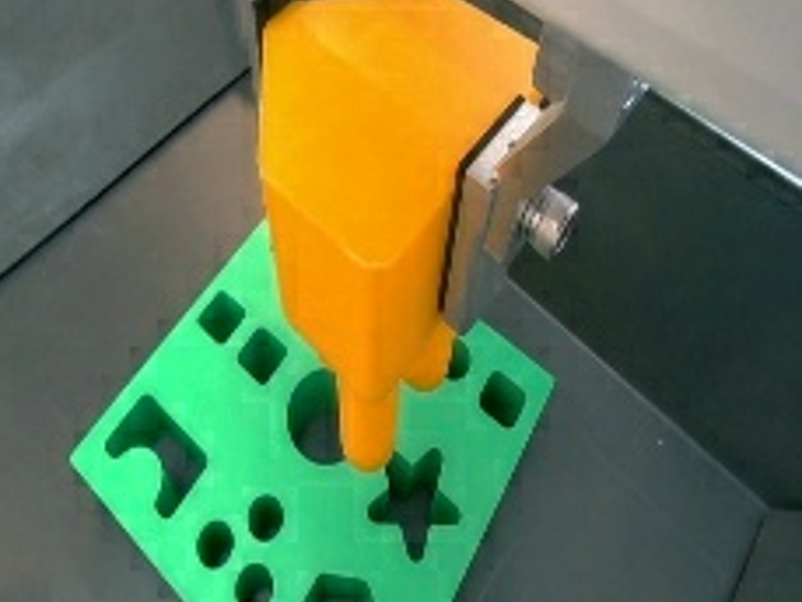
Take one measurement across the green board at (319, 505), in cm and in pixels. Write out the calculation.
True size ~ 23.9 cm
Edge pixels: (113, 406), (463, 574)
Size in pixels = sqrt((463 - 113)**2 + (574 - 406)**2) = 388 px
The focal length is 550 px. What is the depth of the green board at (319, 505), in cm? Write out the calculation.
Depth = focal length * true size / size in pixels = 550 * 23.9 / 388 = 33.9 cm
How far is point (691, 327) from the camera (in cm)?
36.6
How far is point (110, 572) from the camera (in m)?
0.368
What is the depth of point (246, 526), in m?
0.332
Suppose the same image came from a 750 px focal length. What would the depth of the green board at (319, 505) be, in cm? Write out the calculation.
Depth = focal length * true size / size in pixels = 750 * 23.9 / 388 = 46.2 cm
